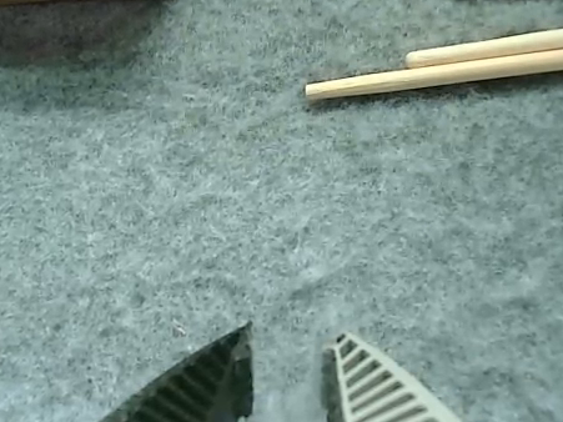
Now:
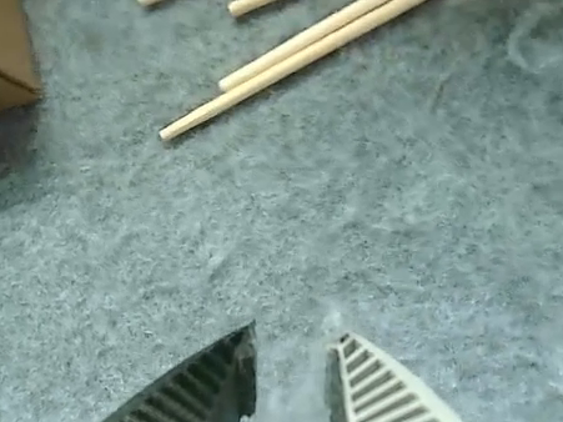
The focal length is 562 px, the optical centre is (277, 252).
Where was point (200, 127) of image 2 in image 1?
[358, 100]
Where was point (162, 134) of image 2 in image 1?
[307, 90]
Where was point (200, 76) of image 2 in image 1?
[383, 40]
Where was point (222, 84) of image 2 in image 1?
[409, 58]
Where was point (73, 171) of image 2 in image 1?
[173, 94]
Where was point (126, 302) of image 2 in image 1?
[168, 280]
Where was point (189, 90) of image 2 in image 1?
[361, 51]
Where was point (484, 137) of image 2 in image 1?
out of view
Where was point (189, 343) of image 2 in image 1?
hidden
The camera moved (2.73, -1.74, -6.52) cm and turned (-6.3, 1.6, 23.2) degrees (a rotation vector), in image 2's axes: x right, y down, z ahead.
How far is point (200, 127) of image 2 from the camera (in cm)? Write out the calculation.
In image 1: (358, 100)
Lens distortion: small
Without the rotation = (358, 100) rotated by (6.3, -1.6, -23.2) degrees = (264, 16)
Disparity in y = 16 - 127 = -111 px
Pixels from centre = 16 - 252 = -236 px
Depth = (focal length × move down - pixels from centre × move ahead) / disparity = (562 × (-1.74) - (-236) × (-6.52)) / (-111) = (-977.88 - 1538.72) / (-111) = -2516.6 / (-111) = 22.7 cm
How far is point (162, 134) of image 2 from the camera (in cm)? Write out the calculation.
In image 1: (307, 90)
Lens distortion: small
Without the rotation = (307, 90) rotated by (6.3, -1.6, -23.2) degrees = (211, 27)
Disparity in y = 27 - 134 = -107 px
Pixels from centre = 27 - 252 = -225 px
Depth = (focal length × move down - pixels from centre × move ahead) / disparity = (562 × (-1.74) - (-225) × (-6.52)) / (-107) = (-977.88 - 1467) / (-107) = -2444.88 / (-107) = 22.8 cm
